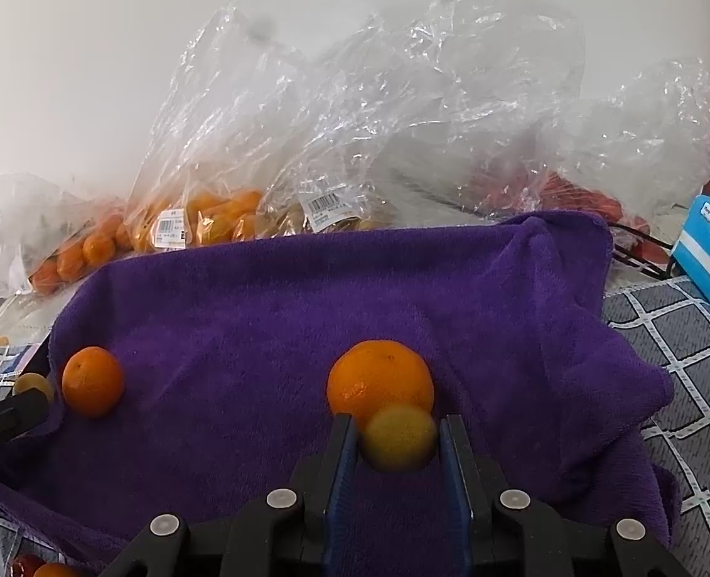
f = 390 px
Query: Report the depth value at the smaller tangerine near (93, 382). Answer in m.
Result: 0.174 meters.
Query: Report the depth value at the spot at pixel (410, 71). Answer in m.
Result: 0.224 meters.
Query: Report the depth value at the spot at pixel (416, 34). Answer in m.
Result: 0.168 meters.
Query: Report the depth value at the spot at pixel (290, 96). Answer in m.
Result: 0.314 meters.
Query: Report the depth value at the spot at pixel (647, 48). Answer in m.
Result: 0.278 meters.
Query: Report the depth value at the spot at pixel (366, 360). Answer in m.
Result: 0.147 meters.
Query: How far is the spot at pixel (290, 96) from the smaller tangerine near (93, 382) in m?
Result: 0.274 meters.
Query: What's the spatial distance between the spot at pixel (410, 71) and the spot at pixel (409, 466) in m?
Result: 0.230 meters.
